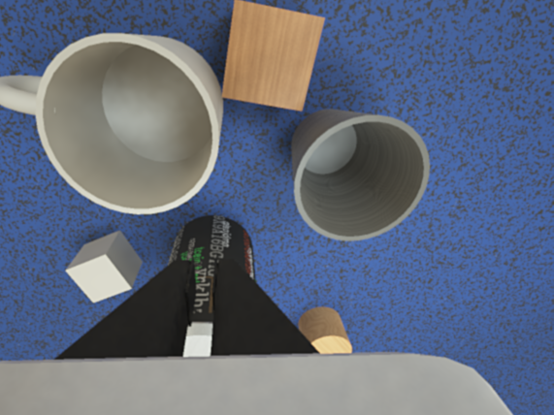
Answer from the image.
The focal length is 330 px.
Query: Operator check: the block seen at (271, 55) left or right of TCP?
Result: right
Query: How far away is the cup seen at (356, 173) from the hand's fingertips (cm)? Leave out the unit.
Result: 16.1
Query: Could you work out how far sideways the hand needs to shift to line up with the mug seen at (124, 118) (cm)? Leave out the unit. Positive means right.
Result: -6.5
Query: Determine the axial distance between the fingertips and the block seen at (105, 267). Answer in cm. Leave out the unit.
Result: 11.6
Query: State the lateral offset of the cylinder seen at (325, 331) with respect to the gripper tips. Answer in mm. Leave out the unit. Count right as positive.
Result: 89
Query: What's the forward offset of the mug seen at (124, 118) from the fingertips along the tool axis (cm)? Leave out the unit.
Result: 14.5
